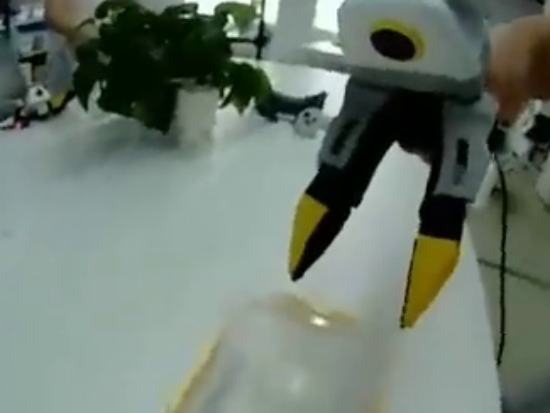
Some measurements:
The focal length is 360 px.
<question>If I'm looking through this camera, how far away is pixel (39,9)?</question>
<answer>~347.5 cm</answer>
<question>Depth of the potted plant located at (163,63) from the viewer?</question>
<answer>~53.4 cm</answer>
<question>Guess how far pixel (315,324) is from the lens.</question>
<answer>~32.2 cm</answer>
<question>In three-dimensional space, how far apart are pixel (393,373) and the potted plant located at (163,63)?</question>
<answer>~53.8 cm</answer>
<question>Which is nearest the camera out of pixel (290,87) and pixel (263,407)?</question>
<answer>Pixel (263,407)</answer>
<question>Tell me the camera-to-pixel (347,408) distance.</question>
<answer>~24.6 cm</answer>
